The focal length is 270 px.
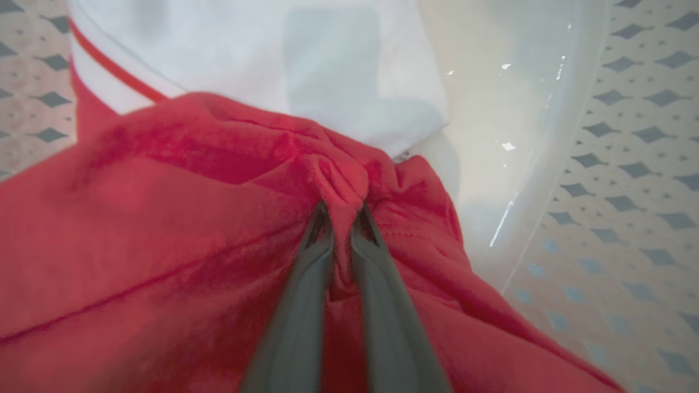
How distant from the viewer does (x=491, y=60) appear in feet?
0.38

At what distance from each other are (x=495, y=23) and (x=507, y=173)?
6.6 cm

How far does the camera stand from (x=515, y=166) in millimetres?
124

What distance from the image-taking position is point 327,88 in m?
0.11

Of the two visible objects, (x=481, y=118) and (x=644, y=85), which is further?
(x=481, y=118)

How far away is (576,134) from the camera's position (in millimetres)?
106

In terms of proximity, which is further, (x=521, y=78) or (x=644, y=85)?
(x=521, y=78)

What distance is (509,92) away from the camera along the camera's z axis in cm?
11.8

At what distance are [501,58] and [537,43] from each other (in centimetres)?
1.4

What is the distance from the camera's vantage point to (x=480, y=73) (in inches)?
4.63

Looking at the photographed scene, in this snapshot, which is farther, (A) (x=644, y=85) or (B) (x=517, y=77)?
(B) (x=517, y=77)

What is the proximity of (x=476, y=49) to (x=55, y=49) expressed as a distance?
0.16 meters

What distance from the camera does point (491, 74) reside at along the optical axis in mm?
117

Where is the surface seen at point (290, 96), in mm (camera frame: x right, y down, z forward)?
(-24, -39, 112)

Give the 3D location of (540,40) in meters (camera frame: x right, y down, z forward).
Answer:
(0.080, -0.062, 0.108)

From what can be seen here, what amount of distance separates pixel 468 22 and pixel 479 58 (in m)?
0.02

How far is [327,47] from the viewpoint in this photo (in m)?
0.11

